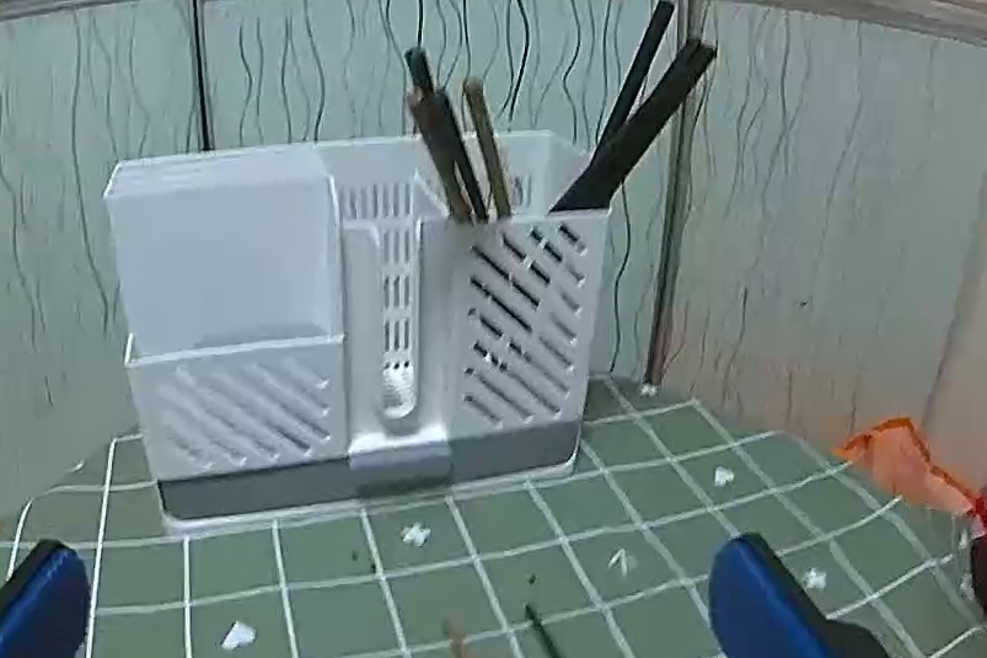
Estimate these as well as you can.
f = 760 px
What's the as-the-crow-flies distance from the white divided utensil organizer at pixel 328,343 to the black chopstick at pixel 609,133? Roughly is fine. Write numbers in words. -> seven inches
Width of the white divided utensil organizer at pixel 328,343 please. Roughly is fine. Write numbers in words. -> nine inches
